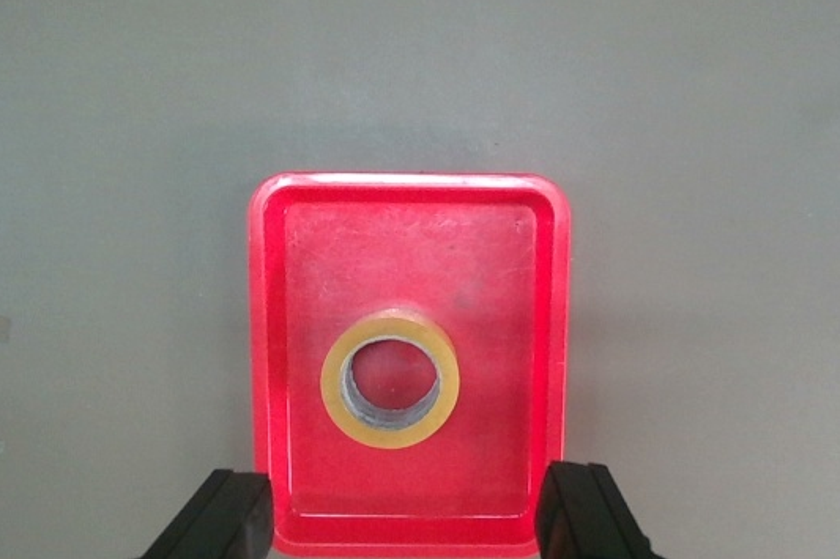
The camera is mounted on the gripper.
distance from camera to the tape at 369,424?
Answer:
about 0.498 m
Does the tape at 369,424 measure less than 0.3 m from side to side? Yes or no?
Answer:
yes
